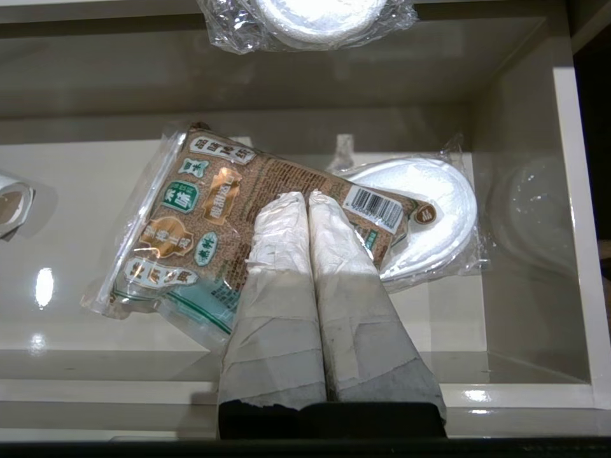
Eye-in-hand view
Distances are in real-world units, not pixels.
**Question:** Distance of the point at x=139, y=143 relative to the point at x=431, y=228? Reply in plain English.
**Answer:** Measured point to point, the point at x=431, y=228 and the point at x=139, y=143 are 32.7 cm apart.

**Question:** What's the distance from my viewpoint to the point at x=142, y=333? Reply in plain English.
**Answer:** Seen from the camera, the point at x=142, y=333 lies at a depth of 43.1 cm.

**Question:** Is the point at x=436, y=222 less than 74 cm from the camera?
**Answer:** Yes

